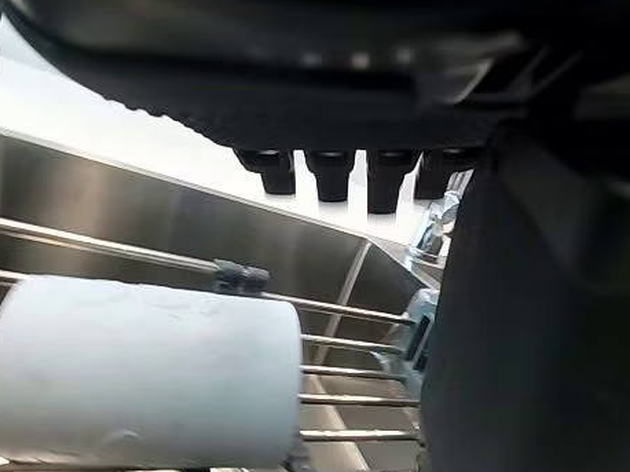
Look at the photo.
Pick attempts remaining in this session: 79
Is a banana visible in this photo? No, there is no banana visible in this photo.
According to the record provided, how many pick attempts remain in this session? There are 79 pick attempts remaining in this session.
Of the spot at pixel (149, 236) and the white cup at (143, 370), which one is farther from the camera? The spot at pixel (149, 236)
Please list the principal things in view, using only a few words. White cylinder, metal rods, metal panel, black gripper parts
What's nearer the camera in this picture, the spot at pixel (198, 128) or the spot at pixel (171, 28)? The spot at pixel (171, 28)
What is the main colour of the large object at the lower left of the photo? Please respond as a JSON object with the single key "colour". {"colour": "white"}
